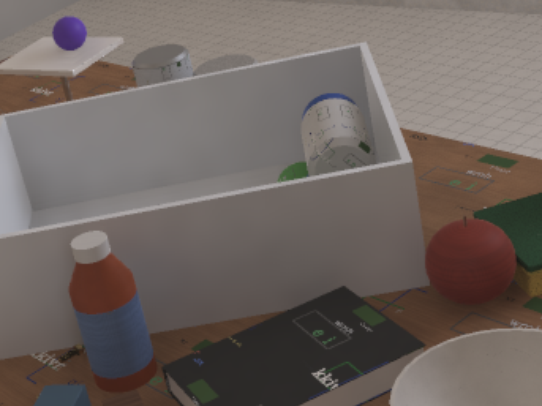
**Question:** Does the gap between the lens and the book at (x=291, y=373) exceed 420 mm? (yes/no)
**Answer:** yes

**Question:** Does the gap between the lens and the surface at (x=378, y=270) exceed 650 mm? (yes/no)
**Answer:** yes

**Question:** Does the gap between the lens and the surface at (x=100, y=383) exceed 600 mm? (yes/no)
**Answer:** yes

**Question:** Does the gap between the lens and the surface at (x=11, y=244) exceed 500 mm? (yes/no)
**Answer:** yes

